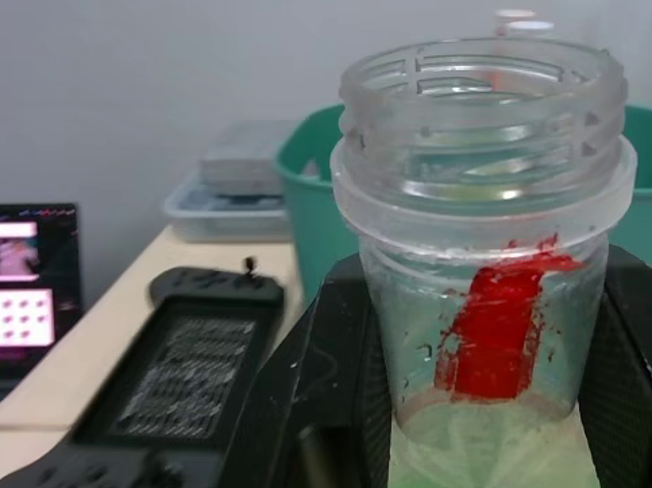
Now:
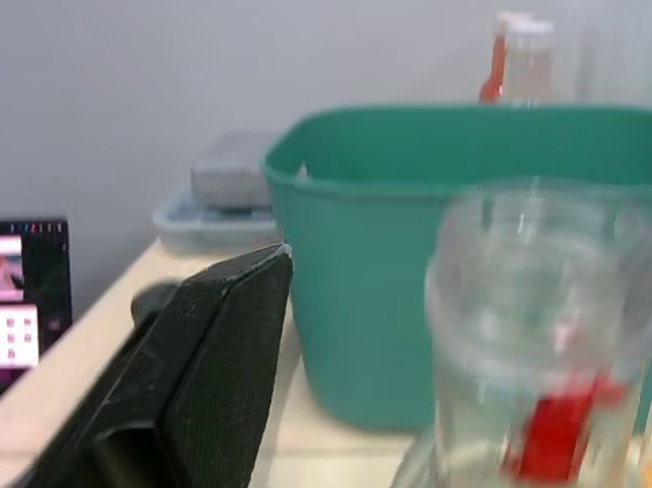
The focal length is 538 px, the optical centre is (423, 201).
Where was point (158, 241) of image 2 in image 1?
[169, 229]
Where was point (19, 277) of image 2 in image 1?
[34, 261]
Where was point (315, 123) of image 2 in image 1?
[322, 119]
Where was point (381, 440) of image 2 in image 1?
hidden
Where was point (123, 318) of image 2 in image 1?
[141, 302]
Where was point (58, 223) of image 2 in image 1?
[67, 207]
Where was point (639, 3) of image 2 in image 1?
[635, 4]
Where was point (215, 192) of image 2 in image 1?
[224, 181]
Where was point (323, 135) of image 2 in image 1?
[330, 131]
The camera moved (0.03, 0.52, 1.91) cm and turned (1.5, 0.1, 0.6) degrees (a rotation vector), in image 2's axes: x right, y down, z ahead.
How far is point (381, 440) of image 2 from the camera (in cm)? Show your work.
Match in image 1: hidden, so can't triangulate
Depth ≈ 28.1 cm
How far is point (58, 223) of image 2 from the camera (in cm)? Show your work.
Match in image 1: (67, 207)
Lens distortion: small
With the camera's turn undone = (67, 207) rotated by (-1.5, -0.1, -0.6) degrees = (66, 225)
Parallax in x = 66 - 58 = 8 px, too small to triangulate
Depth ≈ 65.0 cm
